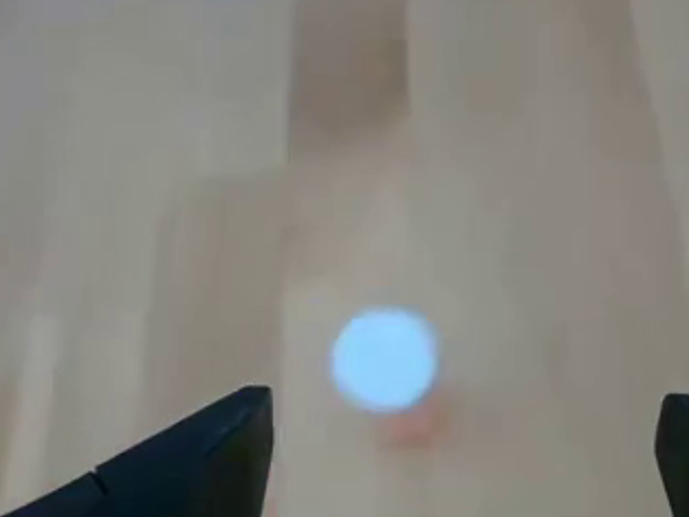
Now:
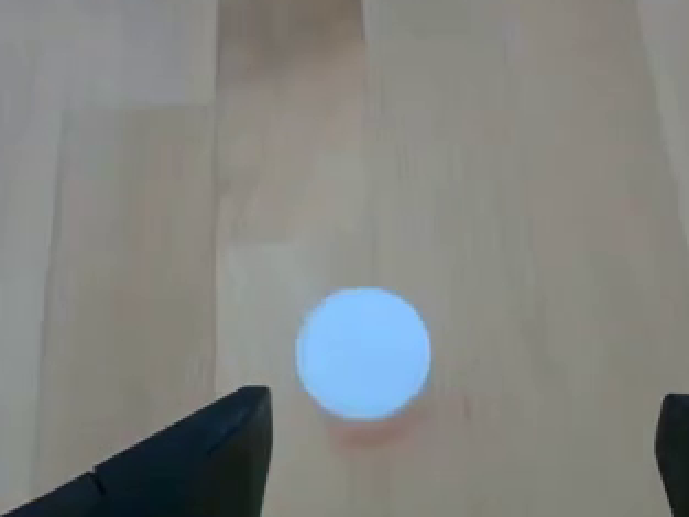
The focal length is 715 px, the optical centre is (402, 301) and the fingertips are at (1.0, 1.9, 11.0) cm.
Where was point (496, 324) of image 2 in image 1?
[512, 349]
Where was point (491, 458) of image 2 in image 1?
[506, 466]
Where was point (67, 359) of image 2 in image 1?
[162, 378]
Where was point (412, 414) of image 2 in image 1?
[437, 427]
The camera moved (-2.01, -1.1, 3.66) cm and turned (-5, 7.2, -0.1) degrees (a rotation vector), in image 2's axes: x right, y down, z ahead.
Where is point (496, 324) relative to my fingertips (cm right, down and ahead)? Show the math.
Same point in image 1: (512, 349)
Lens distortion: small
Corrected for the turn = (512, 349) rotated by (5, -7.2, 0.1) degrees = (421, 286)
Shift in x = 421 - 496 = -75 px
Pixels from centre = 421 - 402 = 19 px
Depth = (focal length * move right - pixels from centre * move ahead) / shift = (715 * (-2.01) - 19 * 3.66) / (-75) = (-1437.15 - 69.54) / (-75) = -1506.69 / (-75) = 20.1 cm
Right of the camera = (x - centre x) * depth / focal length = (496 - 402) * 20.1 / 715 = 2.6 cm
Down from the camera = (y - centre y) * depth / focal length = (324 - 301) * 20.1 / 715 = 0.6 cm
From the fingertips = (right, down, depth) - fingertips = (2.6, 0.6, 20.1) - (1.0, 1.9, 11.0) = (1.6, -1.3, 9.1) cm
Between the fingers? no
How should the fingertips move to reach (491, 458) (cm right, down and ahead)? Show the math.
Same point in image 1: (506, 466)
Lens distortion: small
Corrected for the turn = (506, 466) rotated by (5, -7.2, 0.1) degrees = (414, 400)
Shift in x = 414 - 491 = -77 px
Pixels from centre = 414 - 402 = 12 px
Depth = (focal length * move right - pixels from centre * move ahead) / shift = (715 * (-2.01) - 12 * 3.66) / (-77) = (-1437.15 - 43.92) / (-77) = -1481.07 / (-77) = 19.2 cm
Right of the camera = (x - centre x) * depth / focal length = (491 - 402) * 19.2 / 715 = 2.4 cm
Down from the camera = (y - centre y) * depth / focal length = (458 - 301) * 19.2 / 715 = 4.2 cm
From the fingertips = (right, down, depth) - fingertips = (2.4, 4.2, 19.2) - (1.0, 1.9, 11.0) = (1.4, 2.3, 8.2) cm
Between the fingers? no
